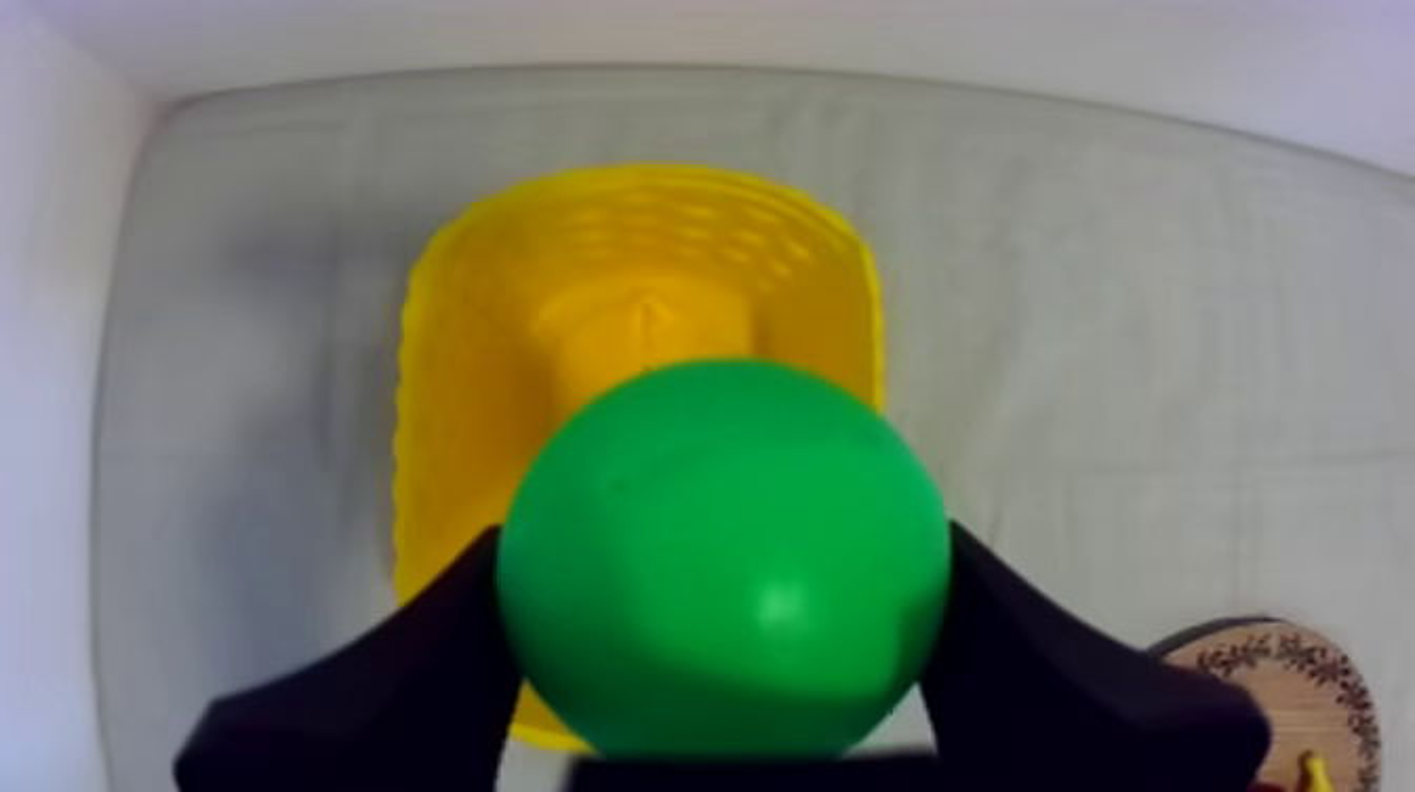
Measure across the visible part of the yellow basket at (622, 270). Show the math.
Real size ≈ 19.1 cm
Edge pixels: (398, 419), (852, 233)
Apparent size = sqrt((852 - 398)^2 + (419 - 233)^2) = 491 px
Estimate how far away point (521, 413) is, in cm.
39.3
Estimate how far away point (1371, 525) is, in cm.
41.4
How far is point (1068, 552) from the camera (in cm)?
41.3
